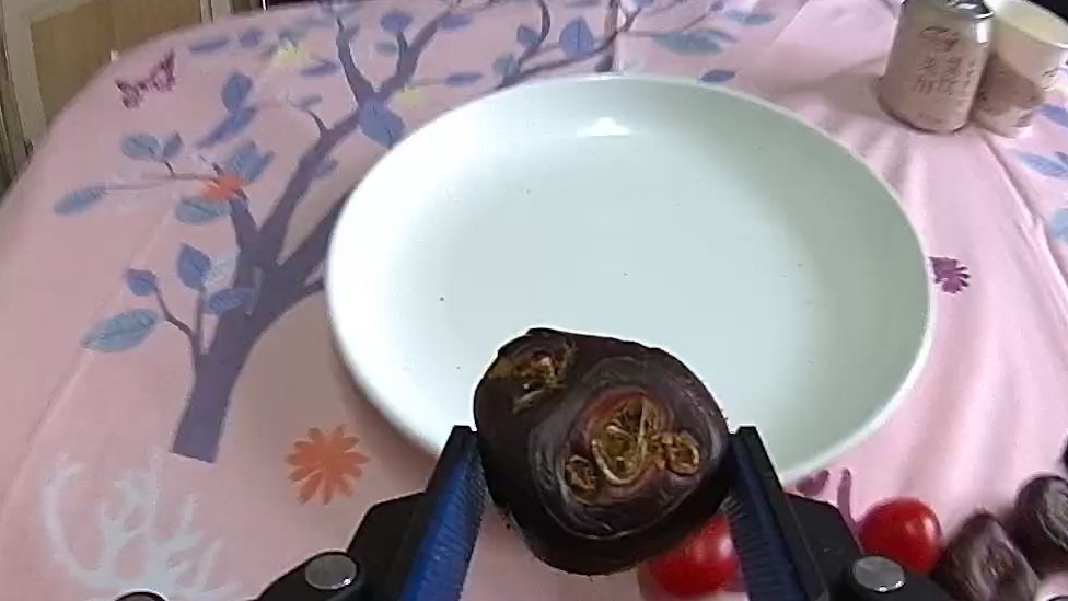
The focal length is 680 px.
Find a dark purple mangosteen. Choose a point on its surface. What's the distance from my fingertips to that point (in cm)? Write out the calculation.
Where the fingertips would meet: at (600, 456), depth ≈ 13.1 cm
Dark purple mangosteen: at (600, 447), depth ≈ 10.6 cm
Ahead = object depth - fingertip depth = 10.6 - 13.1 = -2.5 cm
Right of the fingertips ≈ 0.0 cm
Down from the fingertips ≈ -0.8 cm
Straight-line distance = √(ahead² + right² + down²) = √((-2.5)² + 0.0² + (-0.8)²) = 2.6 cm
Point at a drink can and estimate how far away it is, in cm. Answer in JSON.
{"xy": [935, 58], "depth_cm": 37.2}
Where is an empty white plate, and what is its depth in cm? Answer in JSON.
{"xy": [612, 194], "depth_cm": 34.0}
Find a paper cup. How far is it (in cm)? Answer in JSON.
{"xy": [1026, 64], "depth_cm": 36.4}
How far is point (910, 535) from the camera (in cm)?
19.4
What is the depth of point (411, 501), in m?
0.095
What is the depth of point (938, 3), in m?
0.359
